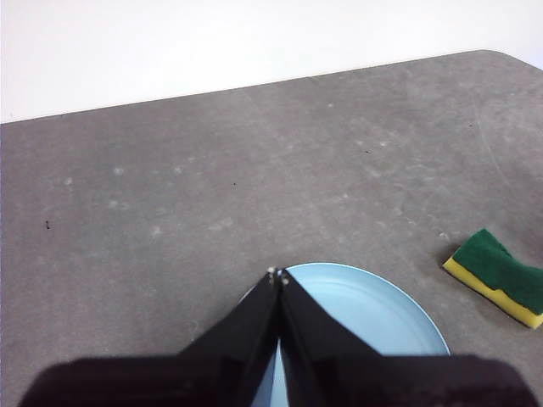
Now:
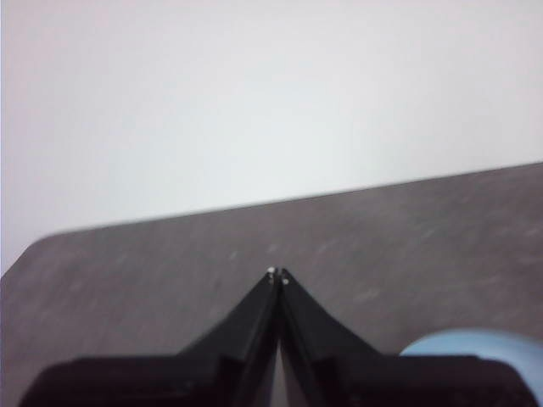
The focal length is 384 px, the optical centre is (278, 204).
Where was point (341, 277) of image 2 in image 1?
[196, 204]
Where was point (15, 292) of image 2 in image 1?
out of view
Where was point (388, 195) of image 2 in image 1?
[255, 99]
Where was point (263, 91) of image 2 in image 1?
out of view
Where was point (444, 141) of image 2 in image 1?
[316, 37]
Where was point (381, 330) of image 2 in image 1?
[231, 264]
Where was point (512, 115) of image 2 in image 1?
[385, 11]
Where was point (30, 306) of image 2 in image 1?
out of view
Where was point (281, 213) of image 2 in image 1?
[132, 121]
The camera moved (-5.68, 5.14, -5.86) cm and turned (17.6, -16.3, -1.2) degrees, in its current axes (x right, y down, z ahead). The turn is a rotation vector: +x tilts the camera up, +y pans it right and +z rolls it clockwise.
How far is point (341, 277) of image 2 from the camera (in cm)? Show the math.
Match in image 1: (196, 204)
Lens distortion: small
With the camera's turn undone = (196, 204) rotated by (-17.6, 16.3, 1.2) degrees = (305, 325)
Shift in y = 325 - 277 = 48 px
Pixels from centre = 325 - 204 = 121 px
Depth = (focal length · move down - pixels from centre · move ahead) / shift = (384 · 5.14 - 121 · (-5.86)) / 48 = (1973.76 - (-709.06)) / 48 = 2682.82 / 48 = 55.9 cm
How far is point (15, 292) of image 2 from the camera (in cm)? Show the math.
Match in image 1: out of view, so can't triangulate
Depth ≈ 59.7 cm
